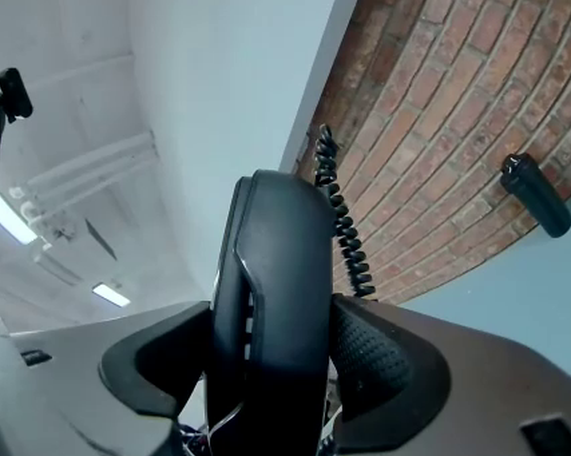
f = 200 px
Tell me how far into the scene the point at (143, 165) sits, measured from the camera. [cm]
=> around 162.0 cm
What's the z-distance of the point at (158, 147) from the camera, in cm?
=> around 146.9 cm
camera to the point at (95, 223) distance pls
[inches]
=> around 76.5 in
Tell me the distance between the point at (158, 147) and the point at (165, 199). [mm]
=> around 957 mm
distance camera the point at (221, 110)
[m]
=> around 0.652 m
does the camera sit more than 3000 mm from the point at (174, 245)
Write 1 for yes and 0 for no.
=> 1
